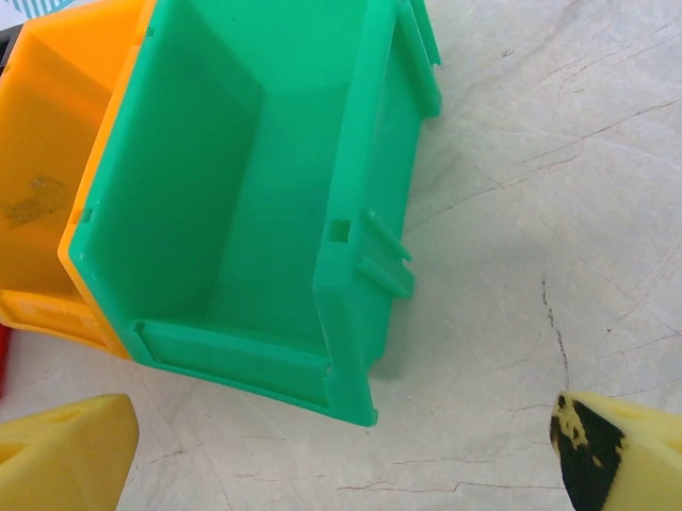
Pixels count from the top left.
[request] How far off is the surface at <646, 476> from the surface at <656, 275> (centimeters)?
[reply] around 10.9 cm
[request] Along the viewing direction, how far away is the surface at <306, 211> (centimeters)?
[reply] around 21.8 cm
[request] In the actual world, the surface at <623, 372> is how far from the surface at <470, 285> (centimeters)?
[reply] around 6.0 cm
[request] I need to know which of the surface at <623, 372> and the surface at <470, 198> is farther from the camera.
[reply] the surface at <470, 198>
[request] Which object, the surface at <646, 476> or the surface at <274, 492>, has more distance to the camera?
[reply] the surface at <274, 492>
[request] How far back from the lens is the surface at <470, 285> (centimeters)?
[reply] around 17.5 cm
